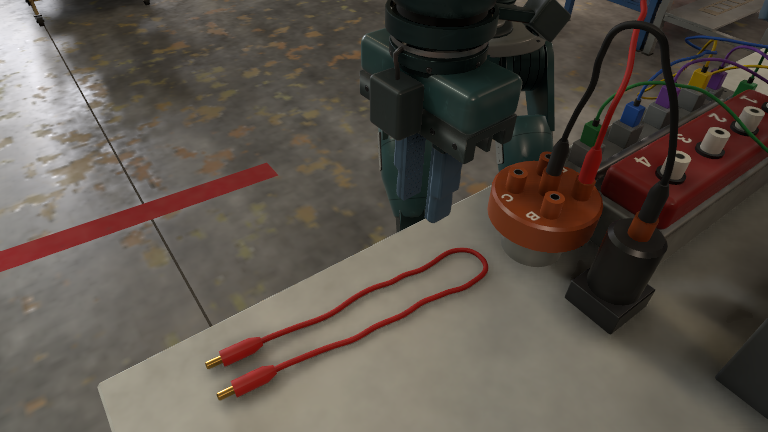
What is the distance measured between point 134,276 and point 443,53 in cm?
156.9

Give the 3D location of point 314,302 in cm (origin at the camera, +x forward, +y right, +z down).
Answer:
(54.1, -7.5, 9.3)

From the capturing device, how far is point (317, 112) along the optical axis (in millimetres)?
2335

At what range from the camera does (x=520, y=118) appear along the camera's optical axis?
3.333 feet

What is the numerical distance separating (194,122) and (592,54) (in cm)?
216.4

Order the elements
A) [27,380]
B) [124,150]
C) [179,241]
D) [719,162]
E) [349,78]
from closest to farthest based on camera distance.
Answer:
[719,162] → [27,380] → [179,241] → [124,150] → [349,78]

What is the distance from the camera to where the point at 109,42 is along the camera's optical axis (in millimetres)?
2855

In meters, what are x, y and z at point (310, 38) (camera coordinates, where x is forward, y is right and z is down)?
(2.933, -0.430, -1.038)

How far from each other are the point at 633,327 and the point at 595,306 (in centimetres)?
5.0

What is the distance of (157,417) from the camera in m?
0.446

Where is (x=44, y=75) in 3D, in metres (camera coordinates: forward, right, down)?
(2.559, -1.732, -0.717)

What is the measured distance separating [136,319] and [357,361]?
1222 millimetres

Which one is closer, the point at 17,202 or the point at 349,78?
the point at 17,202

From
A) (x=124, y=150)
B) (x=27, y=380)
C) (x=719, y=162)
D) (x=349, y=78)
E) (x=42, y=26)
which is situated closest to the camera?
(x=719, y=162)

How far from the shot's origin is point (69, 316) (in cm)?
148.1

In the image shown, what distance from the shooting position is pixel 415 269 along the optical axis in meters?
0.570

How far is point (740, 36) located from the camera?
9.976 ft

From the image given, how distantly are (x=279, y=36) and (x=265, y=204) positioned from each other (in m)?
1.497

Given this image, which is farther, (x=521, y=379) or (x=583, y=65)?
(x=583, y=65)

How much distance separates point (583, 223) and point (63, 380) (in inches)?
55.17

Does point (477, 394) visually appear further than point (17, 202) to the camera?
No

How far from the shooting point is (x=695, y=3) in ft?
9.048

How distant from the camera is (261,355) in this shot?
0.493 meters
